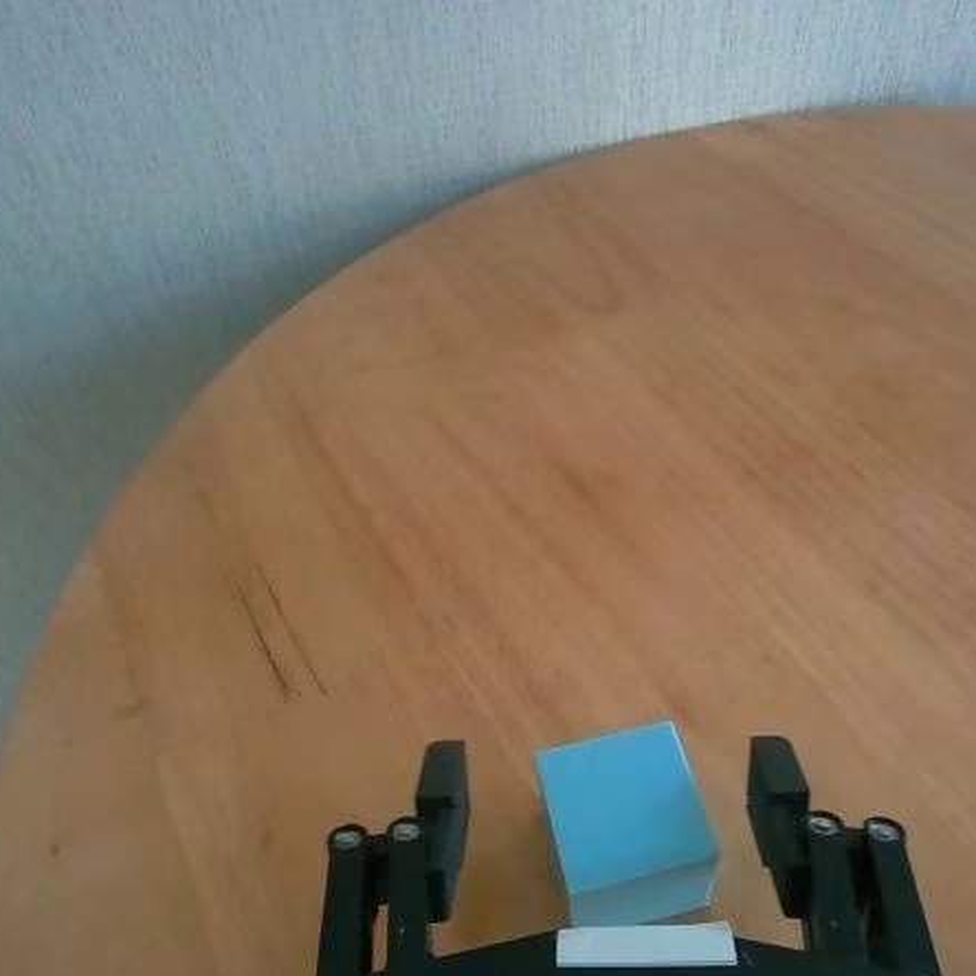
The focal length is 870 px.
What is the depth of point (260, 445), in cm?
28.6
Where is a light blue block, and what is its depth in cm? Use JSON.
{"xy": [636, 845], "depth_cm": 16.4}
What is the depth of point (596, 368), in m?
0.304
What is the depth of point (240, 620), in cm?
24.0
